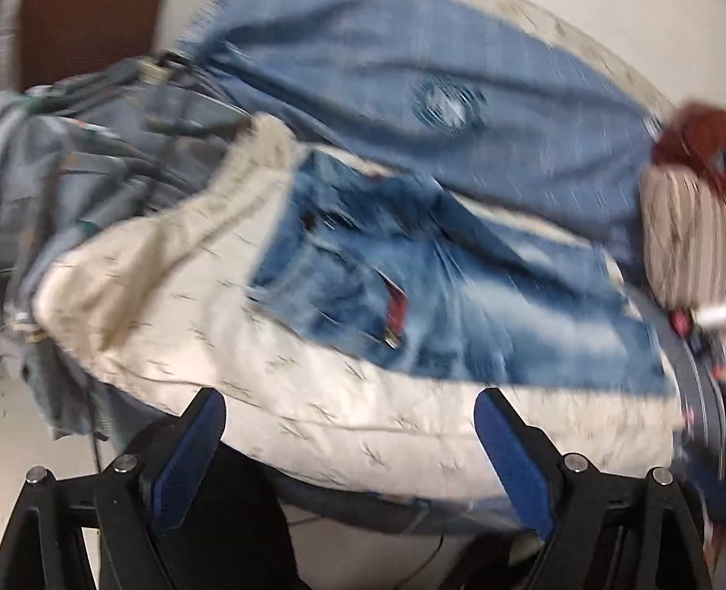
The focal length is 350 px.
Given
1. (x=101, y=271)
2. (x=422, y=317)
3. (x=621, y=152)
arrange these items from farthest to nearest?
1. (x=621, y=152)
2. (x=422, y=317)
3. (x=101, y=271)

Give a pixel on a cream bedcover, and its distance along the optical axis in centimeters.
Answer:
(326, 411), 26.6 centimeters

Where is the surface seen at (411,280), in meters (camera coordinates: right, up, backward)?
(0.051, 0.015, -0.362)

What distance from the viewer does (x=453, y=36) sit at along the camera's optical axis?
1.777 ft

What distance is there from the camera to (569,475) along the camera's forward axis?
0.203ft

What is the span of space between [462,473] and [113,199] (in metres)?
0.449

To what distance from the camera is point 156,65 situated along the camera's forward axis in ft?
1.541

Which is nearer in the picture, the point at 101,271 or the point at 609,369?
the point at 101,271

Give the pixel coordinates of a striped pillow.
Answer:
(703, 244)

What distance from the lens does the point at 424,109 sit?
0.594 meters

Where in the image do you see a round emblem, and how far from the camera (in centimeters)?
(444, 102), 59.3 centimeters

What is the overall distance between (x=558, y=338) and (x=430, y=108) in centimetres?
48.1

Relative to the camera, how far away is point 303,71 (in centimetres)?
56.8

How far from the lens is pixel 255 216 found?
424 mm

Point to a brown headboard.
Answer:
[85,18]

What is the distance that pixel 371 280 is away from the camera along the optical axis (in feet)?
1.097

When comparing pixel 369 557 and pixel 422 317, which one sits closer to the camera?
pixel 422 317

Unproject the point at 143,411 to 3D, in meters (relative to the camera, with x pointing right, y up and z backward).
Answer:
(-0.187, -0.100, -0.239)

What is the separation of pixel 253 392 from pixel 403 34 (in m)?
0.684

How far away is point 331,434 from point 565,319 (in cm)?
33.2

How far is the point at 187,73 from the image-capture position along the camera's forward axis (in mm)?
513
